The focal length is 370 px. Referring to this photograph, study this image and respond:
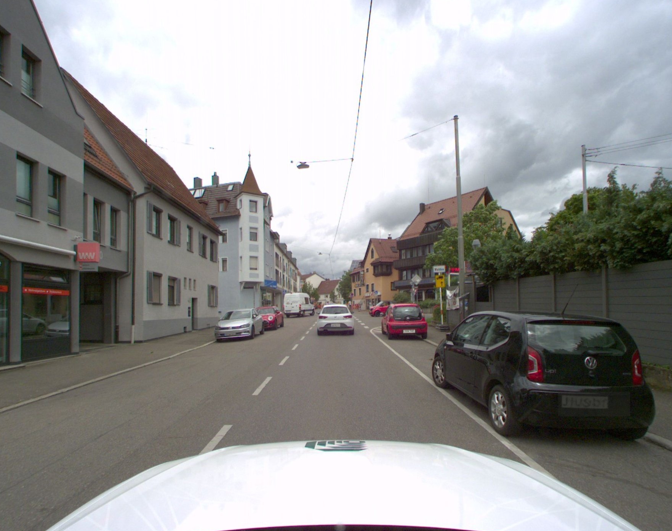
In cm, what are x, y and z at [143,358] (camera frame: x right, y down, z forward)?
(-623, 296, 1156)

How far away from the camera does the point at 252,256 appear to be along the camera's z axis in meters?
39.5

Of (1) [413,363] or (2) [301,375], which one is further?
(1) [413,363]

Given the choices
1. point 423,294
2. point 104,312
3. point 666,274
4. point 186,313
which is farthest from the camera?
point 423,294

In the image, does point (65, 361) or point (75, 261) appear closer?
point (65, 361)

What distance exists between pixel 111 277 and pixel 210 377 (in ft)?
35.3

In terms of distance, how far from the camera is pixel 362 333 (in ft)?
57.9

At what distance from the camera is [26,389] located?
7216mm

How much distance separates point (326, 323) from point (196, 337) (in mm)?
6766

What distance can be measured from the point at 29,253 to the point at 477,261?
45.3 feet

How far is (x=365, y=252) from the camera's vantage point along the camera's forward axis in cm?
6284

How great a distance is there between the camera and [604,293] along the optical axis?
7746 mm

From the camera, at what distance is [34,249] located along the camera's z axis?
1028 centimetres

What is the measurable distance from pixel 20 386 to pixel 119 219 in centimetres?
972

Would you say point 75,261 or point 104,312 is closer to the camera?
point 75,261

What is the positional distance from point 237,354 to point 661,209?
1054 cm

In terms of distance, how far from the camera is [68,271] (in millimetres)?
11805

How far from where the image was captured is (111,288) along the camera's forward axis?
51.1 ft

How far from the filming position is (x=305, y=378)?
7275mm

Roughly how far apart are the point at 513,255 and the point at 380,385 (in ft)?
22.1

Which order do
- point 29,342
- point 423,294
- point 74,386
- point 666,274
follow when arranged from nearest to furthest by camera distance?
point 666,274, point 74,386, point 29,342, point 423,294

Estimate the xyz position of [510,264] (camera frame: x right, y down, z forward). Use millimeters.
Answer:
(5288, -2, 11393)

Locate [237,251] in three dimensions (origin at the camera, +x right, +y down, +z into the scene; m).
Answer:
(-10.74, -1.39, 40.12)
